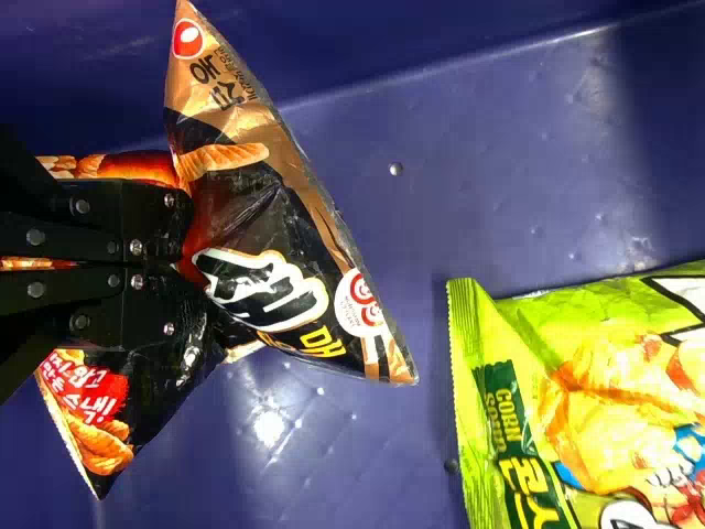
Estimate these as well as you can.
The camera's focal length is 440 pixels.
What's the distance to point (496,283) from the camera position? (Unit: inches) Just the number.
8.2
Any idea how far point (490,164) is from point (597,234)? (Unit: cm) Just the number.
6.1
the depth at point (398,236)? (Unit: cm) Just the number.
21.7
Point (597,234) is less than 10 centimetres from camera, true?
no
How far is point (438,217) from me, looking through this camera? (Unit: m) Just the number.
0.215
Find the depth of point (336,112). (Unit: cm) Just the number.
22.8
